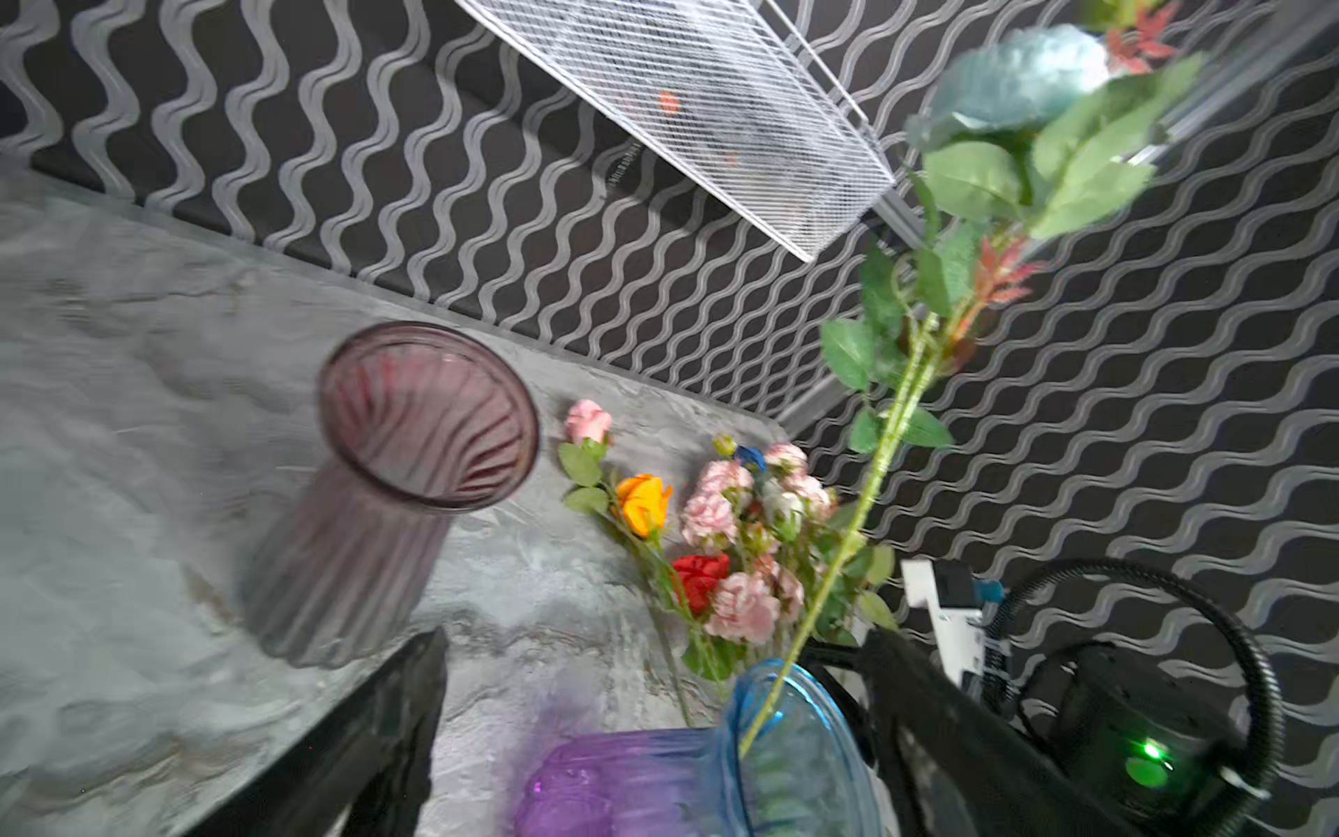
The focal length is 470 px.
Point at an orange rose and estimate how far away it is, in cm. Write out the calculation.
Pixel: (644, 495)
Edge pixels: (622, 514), (672, 489)
Size in the image = √((672 − 622)² + (514 − 489)²) = 56 px
True size ≈ 6.7 cm
Depth = focal length × true size ÷ size in the image = 470 × 6.7 ÷ 56 = 56.2 cm
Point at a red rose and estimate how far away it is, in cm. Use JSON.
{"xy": [699, 570], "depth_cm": 52.0}
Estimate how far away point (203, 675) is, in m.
0.27
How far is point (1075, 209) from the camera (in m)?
0.18
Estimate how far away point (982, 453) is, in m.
0.74
